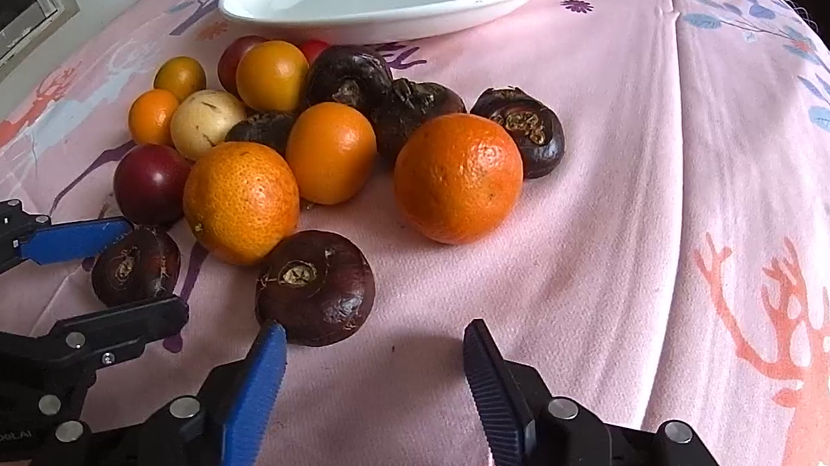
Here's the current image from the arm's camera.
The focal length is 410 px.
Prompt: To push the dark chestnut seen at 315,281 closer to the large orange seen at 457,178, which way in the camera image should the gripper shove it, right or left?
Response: right

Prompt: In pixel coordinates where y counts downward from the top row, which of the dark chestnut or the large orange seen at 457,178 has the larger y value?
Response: the dark chestnut

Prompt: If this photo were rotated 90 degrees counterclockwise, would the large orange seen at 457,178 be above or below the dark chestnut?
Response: above

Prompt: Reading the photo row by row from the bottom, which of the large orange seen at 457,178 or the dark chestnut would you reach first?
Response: the dark chestnut

